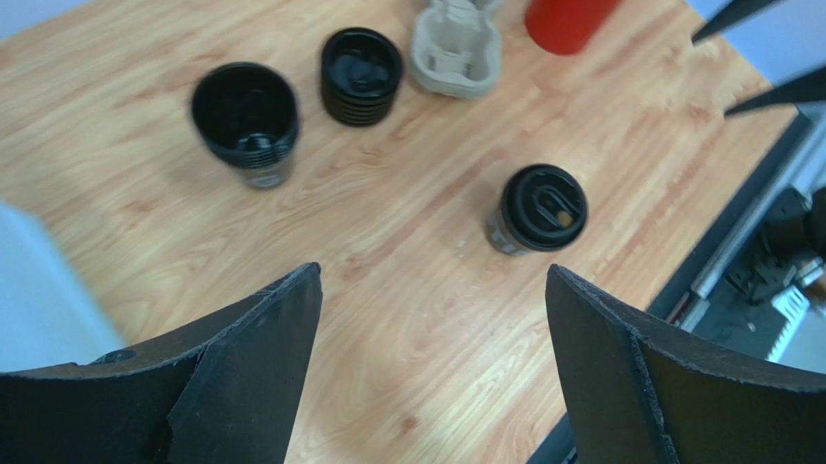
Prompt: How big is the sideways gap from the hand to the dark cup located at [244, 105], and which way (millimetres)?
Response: Roughly 183 millimetres left.

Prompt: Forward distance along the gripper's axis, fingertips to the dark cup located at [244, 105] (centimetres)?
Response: 27.2 centimetres.

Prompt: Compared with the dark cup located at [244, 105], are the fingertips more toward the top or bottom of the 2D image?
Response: The fingertips are nearer the bottom of the 2D image than the dark cup located at [244, 105].

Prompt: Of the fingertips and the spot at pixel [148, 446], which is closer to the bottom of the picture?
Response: The spot at pixel [148, 446] is closer to the bottom edge than the fingertips.

